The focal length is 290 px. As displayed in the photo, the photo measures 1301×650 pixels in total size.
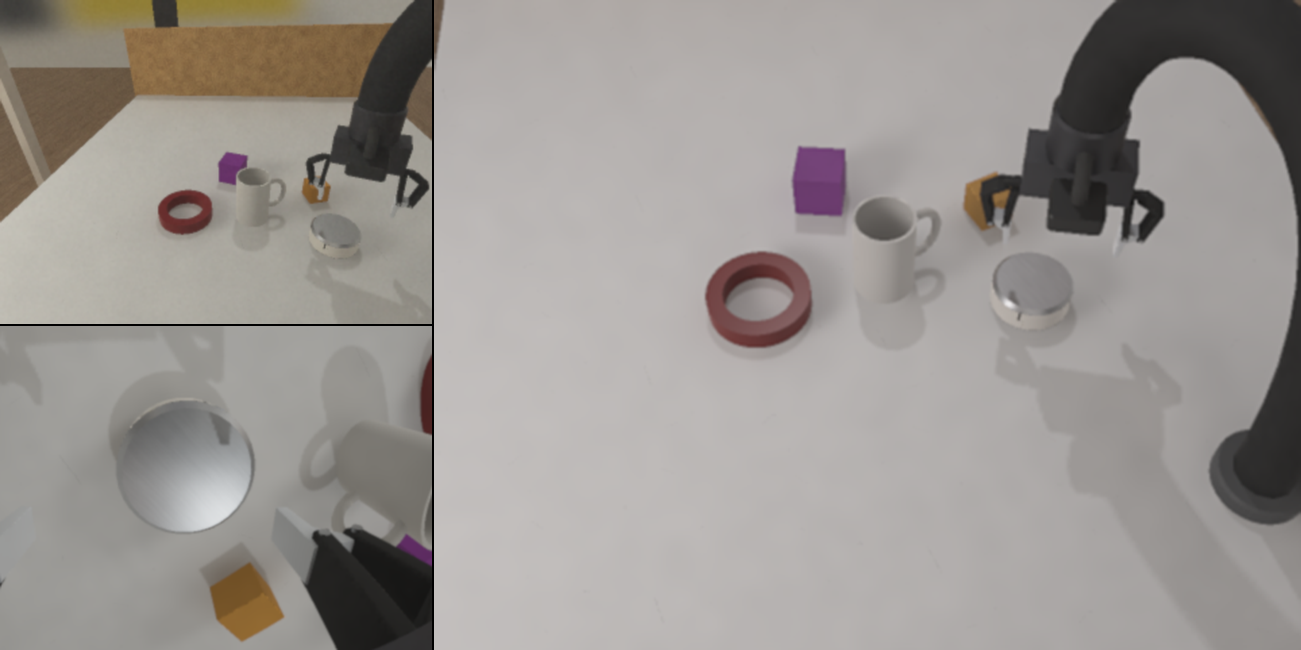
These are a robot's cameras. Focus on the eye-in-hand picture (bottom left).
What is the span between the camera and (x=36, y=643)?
0.248 meters

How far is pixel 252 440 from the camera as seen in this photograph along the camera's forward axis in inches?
8.06

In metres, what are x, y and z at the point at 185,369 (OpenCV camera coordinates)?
(-0.018, -0.077, 0.178)

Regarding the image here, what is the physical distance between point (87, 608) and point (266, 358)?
25.9 centimetres

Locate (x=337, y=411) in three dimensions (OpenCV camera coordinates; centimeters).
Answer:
(9.9, -5.6, 21.1)

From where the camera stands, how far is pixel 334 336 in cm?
18.9

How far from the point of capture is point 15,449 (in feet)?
0.566

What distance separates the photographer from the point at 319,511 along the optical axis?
0.240 metres

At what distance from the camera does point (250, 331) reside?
17.7 cm

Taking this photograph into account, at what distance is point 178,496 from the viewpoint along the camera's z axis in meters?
0.171

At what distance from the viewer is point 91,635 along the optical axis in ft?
0.822

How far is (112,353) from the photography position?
0.164m

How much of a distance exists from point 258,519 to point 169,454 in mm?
102

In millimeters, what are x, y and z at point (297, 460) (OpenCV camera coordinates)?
(63, -19, 218)
